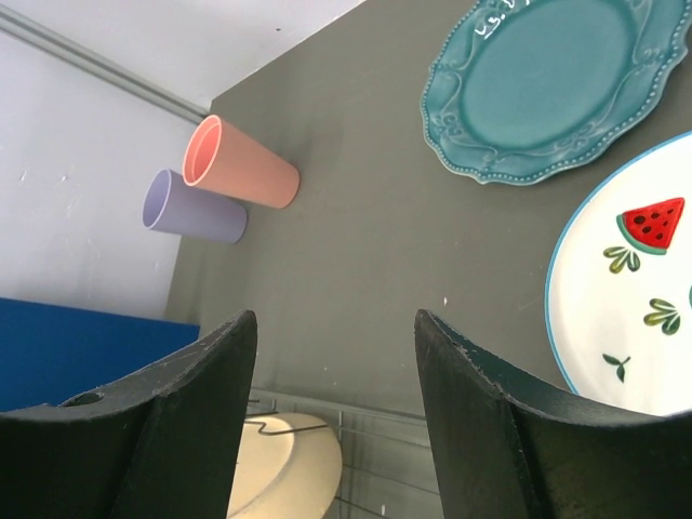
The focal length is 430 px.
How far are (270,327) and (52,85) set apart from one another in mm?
599

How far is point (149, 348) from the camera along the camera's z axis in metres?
0.61

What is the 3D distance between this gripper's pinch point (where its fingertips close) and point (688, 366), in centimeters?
21.9

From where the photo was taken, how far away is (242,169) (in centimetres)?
49.5

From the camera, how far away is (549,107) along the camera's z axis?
13.06 inches

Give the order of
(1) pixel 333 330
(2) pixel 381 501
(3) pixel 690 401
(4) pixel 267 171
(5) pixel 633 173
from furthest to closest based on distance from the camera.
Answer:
1. (4) pixel 267 171
2. (1) pixel 333 330
3. (2) pixel 381 501
4. (5) pixel 633 173
5. (3) pixel 690 401

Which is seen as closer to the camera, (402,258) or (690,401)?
(690,401)

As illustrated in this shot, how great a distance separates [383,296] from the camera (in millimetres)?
417

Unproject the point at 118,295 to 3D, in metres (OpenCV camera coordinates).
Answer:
(-0.427, 0.061, 0.790)

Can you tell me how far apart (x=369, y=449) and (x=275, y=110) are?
1.668 ft

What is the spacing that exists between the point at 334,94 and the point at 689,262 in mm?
439

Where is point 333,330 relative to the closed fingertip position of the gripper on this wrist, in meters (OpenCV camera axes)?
(-0.009, 0.052, 0.305)

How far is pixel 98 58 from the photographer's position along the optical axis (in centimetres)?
75.9

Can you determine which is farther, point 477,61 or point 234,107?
point 234,107

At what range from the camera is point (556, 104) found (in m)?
0.33

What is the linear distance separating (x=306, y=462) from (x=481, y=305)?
187mm

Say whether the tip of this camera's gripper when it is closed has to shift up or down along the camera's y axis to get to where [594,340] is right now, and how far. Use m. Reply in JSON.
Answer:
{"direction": "down", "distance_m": 0.029}

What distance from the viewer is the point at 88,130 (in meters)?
0.76

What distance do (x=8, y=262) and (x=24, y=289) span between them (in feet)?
0.16

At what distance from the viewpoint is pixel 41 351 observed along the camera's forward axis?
0.52m

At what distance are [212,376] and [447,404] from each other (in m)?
0.06

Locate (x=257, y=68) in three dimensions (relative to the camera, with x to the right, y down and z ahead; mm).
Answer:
(-154, -341, 738)

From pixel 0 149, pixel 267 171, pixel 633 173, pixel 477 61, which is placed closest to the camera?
pixel 633 173

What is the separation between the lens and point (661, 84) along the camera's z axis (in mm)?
267

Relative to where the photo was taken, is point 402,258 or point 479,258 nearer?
point 479,258

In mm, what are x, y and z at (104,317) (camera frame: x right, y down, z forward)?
(-329, 74, 573)

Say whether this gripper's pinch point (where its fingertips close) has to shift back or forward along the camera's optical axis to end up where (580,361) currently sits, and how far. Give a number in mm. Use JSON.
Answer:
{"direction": "forward", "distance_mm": 121}
